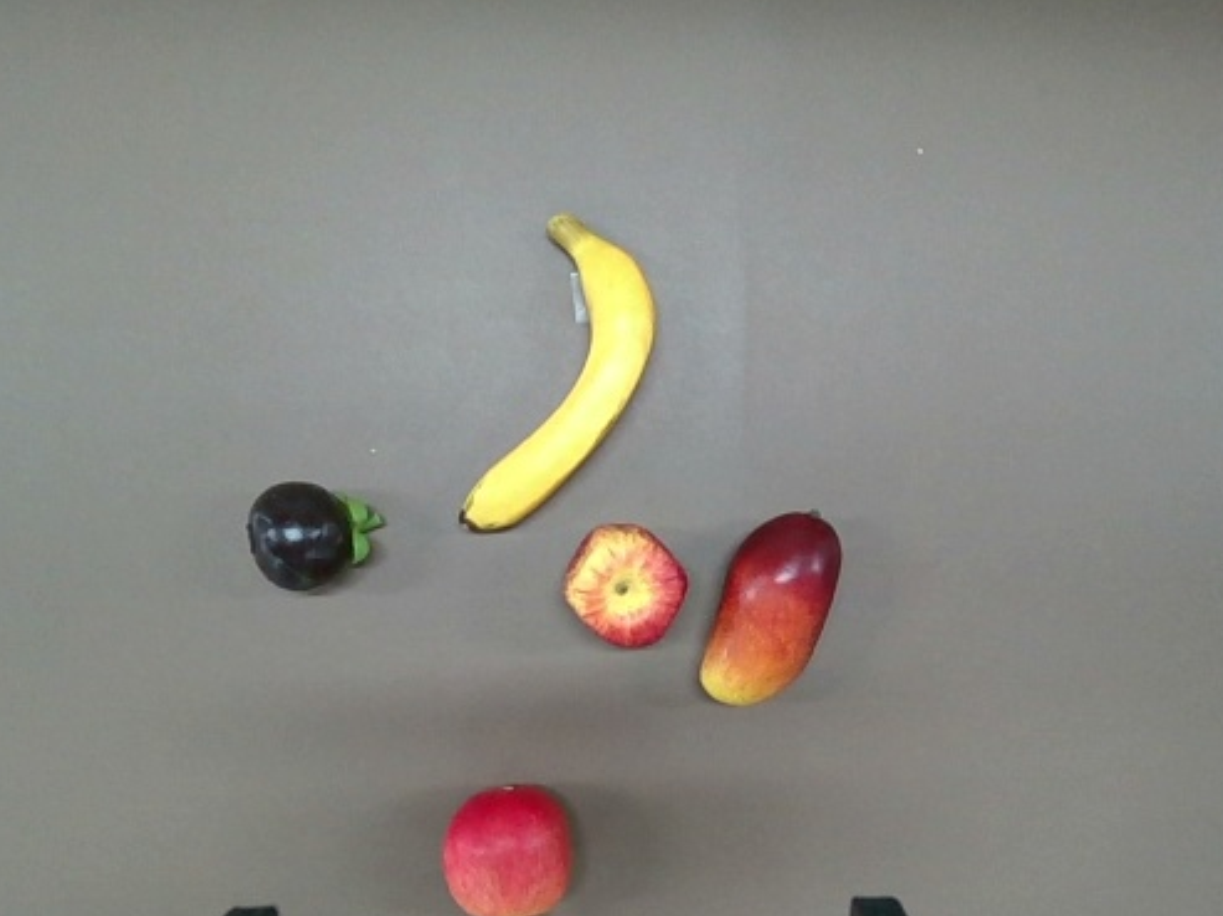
How wide is the apple from the gripper's point of view? (Unit: inches)
Answer:
about 2.6 inches
